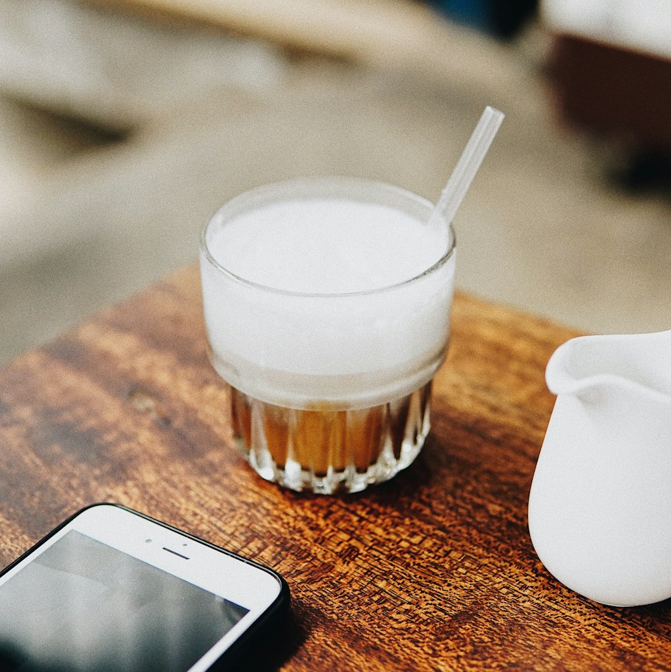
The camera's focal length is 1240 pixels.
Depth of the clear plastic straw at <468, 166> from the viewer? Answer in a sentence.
The range from the camera to the clear plastic straw at <468, 166> is 16.2 inches.
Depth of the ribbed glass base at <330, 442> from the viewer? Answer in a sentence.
The range from the camera to the ribbed glass base at <330, 442> is 16.2 inches.
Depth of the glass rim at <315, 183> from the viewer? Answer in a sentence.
The range from the camera to the glass rim at <315, 183> is 17.5 inches.
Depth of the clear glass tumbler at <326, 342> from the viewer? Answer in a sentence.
The range from the camera to the clear glass tumbler at <326, 342> is 15.0 inches.
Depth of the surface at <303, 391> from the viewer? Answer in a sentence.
The range from the camera to the surface at <303, 391> is 15.5 inches.
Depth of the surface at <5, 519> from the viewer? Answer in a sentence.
The range from the camera to the surface at <5, 519> is 16.0 inches.
